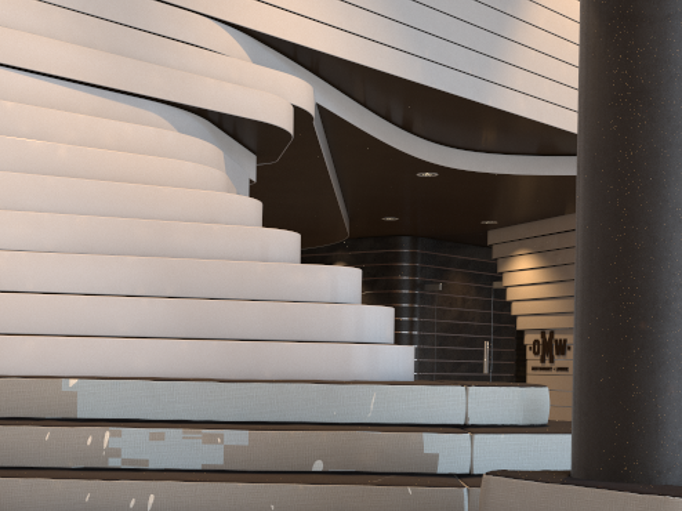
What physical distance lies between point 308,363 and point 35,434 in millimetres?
1265

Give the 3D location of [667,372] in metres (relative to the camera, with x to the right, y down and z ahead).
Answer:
(0.77, 0.28, 2.93)

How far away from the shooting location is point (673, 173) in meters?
2.98

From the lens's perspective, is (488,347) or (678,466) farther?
(488,347)

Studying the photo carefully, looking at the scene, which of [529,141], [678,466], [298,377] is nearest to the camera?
[678,466]

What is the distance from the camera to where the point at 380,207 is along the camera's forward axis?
13.5 meters

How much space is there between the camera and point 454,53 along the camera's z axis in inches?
343

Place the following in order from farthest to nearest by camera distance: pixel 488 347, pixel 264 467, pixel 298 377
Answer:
pixel 488 347
pixel 298 377
pixel 264 467

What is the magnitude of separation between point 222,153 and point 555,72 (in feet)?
12.9

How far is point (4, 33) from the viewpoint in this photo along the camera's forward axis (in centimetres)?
565

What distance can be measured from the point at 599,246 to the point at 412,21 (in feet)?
18.0

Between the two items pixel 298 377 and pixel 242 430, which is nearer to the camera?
pixel 242 430

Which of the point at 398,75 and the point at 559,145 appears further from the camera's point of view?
the point at 559,145

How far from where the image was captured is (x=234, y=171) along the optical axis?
23.4 ft

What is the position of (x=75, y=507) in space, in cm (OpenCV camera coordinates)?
(-97, 92, 433)

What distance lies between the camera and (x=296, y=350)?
17.2 feet

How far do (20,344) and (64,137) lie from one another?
126 cm

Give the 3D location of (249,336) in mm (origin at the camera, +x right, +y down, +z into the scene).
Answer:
(-404, 355, 5328)

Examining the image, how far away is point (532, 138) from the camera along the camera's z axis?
34.0 feet

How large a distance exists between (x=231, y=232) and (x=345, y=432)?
132cm

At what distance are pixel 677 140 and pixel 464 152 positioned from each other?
25.9ft

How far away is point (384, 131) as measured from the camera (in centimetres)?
954

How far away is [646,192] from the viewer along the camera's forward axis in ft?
9.78
